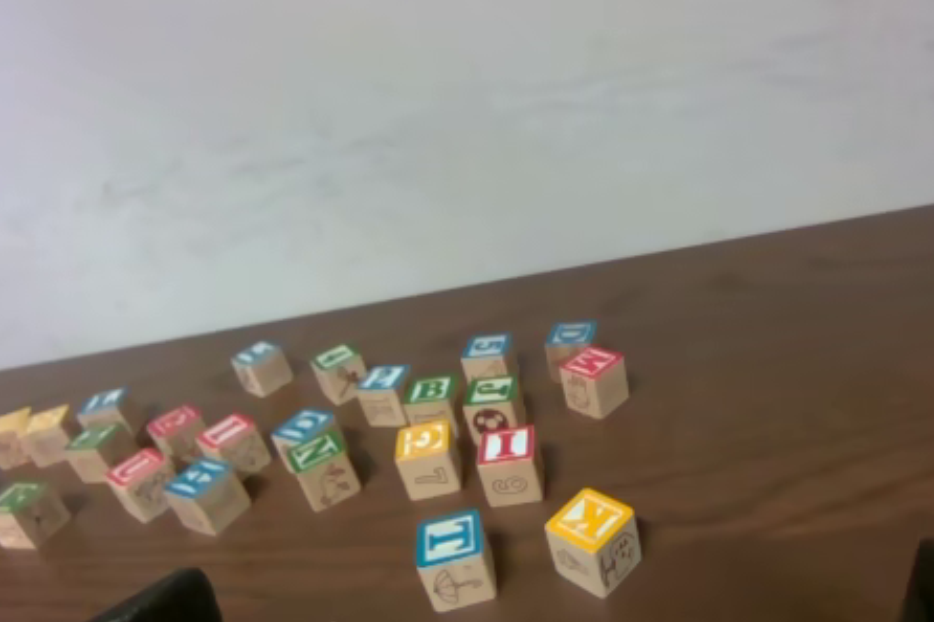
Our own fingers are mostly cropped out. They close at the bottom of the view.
Input: Give the straight-line distance between the pale block at column 21, row 516 and the tool tip. (in metres) Round it.
Output: 0.45
Input: my fingertips and the yellow block at column 595, row 516: how far apart in metres? Round it.
Output: 0.21
